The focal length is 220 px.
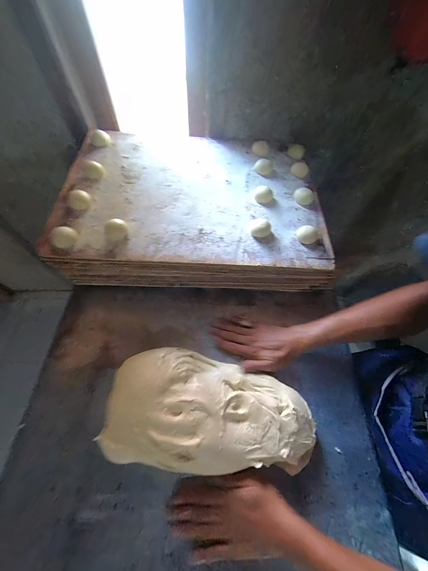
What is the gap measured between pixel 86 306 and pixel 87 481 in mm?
321

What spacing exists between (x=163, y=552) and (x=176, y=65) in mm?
1047

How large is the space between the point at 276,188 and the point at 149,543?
2.347 ft

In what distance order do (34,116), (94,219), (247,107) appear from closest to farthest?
(94,219)
(247,107)
(34,116)

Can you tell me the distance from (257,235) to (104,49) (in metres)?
0.861

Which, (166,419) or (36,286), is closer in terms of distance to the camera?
(166,419)

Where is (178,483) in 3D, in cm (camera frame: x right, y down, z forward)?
(-5.7, 32.0, 35.6)

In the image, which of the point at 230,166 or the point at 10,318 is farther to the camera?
the point at 10,318

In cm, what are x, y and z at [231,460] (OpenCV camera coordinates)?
(2.8, 27.5, 34.6)

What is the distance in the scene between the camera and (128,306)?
19.98 inches

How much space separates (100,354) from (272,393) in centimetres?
34.9

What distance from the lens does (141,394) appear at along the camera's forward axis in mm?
373

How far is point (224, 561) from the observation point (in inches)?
12.53

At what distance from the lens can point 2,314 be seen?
132.3 cm

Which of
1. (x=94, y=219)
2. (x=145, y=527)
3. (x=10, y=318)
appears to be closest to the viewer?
(x=145, y=527)

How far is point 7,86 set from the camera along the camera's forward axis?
586mm

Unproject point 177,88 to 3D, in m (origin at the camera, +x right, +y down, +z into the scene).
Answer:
(-0.110, -0.588, 0.657)

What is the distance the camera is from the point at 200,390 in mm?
384

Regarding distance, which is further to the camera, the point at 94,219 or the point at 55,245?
the point at 94,219

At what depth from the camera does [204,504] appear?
34.1 cm

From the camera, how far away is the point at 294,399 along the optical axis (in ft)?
1.291

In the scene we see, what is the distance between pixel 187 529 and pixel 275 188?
68.2 centimetres

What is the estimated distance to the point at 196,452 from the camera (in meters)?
0.339
